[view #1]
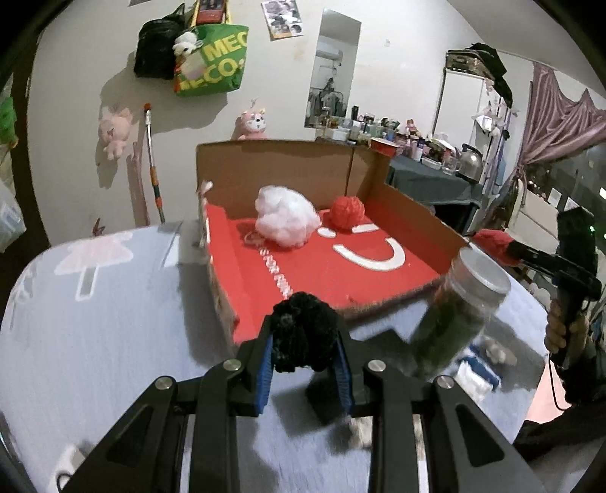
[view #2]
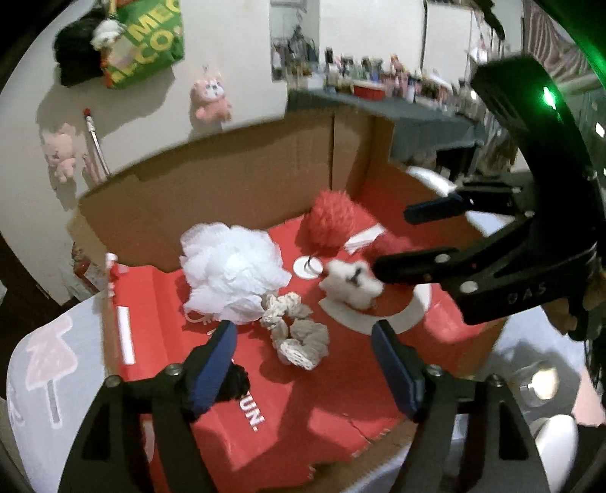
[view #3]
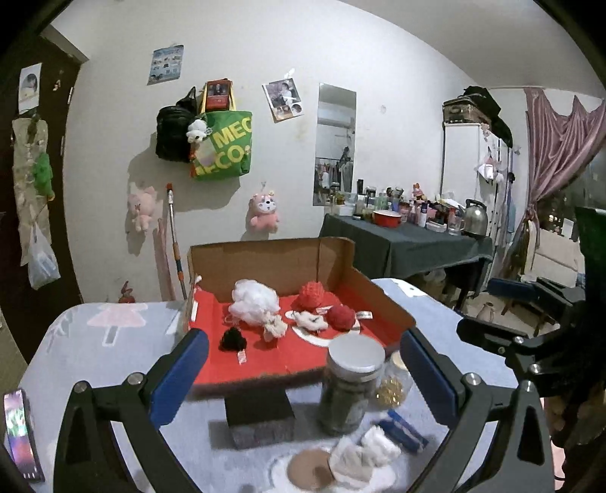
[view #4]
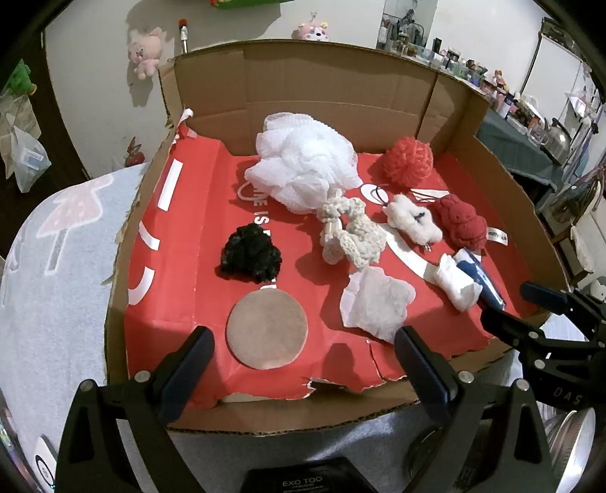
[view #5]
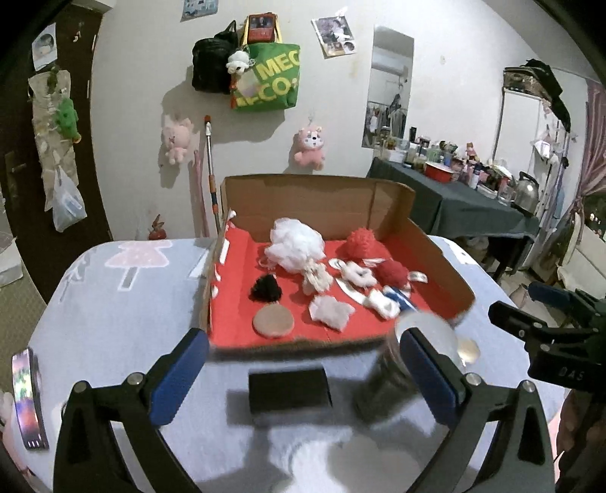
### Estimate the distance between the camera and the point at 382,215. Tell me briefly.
Looks like 457 millimetres.

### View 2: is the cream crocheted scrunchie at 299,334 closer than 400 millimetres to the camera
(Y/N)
Y

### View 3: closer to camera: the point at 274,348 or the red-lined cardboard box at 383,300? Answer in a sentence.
The point at 274,348 is closer.

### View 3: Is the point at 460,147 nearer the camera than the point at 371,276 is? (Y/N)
N

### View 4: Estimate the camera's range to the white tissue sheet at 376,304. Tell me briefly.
About 149 millimetres.

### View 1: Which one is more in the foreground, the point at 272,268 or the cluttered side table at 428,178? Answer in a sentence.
I'd say the point at 272,268.

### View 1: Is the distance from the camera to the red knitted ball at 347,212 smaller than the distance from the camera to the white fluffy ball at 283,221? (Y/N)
N

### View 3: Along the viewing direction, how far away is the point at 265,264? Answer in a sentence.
Its depth is about 498 millimetres.

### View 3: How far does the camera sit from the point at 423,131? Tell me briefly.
About 1606 millimetres.

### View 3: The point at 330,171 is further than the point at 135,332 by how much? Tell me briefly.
About 1120 millimetres.

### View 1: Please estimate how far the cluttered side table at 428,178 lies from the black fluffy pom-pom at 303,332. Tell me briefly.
Approximately 1191 millimetres.

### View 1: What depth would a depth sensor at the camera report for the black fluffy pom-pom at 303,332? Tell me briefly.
Somewhere near 95 millimetres.

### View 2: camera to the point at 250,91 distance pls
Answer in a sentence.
That's 902 millimetres.

